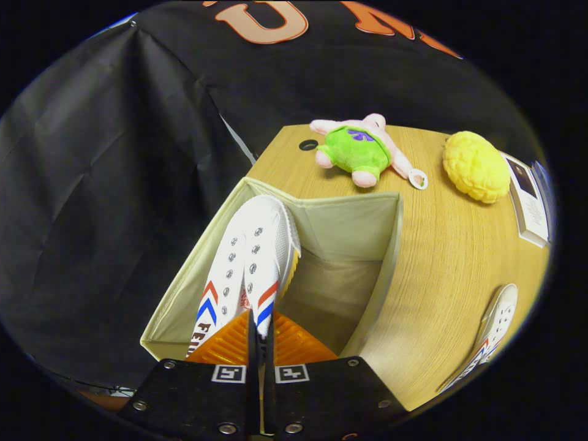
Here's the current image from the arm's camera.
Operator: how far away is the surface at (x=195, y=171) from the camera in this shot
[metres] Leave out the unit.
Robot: 0.717
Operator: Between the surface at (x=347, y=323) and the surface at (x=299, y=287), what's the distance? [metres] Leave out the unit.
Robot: 0.106
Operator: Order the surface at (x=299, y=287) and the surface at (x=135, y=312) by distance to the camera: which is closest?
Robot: surface at (x=299, y=287)
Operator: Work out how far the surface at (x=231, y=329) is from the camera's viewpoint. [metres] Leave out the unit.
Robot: 0.101
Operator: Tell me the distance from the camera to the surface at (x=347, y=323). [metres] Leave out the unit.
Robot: 0.256
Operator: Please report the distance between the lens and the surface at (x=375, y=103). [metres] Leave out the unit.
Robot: 0.466
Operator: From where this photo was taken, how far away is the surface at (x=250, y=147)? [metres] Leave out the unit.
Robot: 0.861
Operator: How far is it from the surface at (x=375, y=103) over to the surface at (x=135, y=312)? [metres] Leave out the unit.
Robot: 1.205
